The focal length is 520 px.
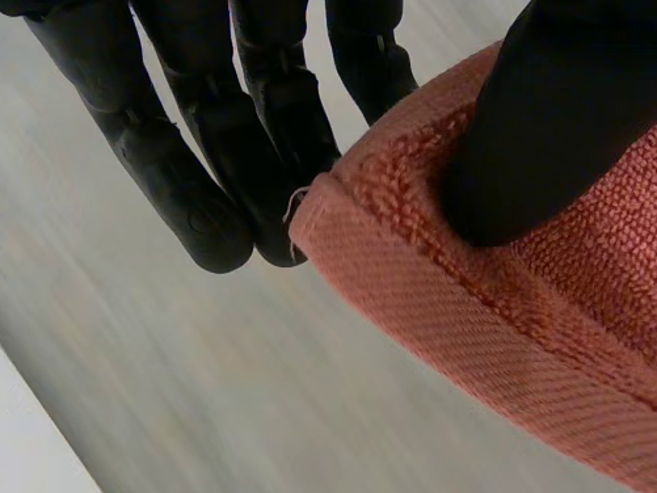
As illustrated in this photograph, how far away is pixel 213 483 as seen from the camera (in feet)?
1.628

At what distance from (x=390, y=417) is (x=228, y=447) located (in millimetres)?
162

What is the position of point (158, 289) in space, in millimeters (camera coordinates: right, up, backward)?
(-174, -44, -530)

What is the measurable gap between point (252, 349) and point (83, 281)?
0.633 ft

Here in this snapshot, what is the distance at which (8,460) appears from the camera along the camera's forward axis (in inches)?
19.33

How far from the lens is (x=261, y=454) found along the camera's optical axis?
49.7cm

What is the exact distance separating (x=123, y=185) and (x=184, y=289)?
0.129 meters

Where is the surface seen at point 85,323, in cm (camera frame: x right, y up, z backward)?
(-25.0, -8.0, -53.2)

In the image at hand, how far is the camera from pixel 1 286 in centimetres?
54.7

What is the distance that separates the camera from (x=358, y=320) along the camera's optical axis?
508mm

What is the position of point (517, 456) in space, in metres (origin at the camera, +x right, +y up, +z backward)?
(0.182, -0.203, -0.479)

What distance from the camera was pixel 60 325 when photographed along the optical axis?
1.753 feet

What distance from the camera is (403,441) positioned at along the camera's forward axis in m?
0.489

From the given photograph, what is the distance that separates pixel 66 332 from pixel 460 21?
20.43 inches

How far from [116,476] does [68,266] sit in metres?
0.219

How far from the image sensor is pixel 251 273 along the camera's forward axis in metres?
0.522

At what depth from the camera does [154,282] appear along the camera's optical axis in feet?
1.744

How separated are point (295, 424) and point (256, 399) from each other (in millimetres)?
46
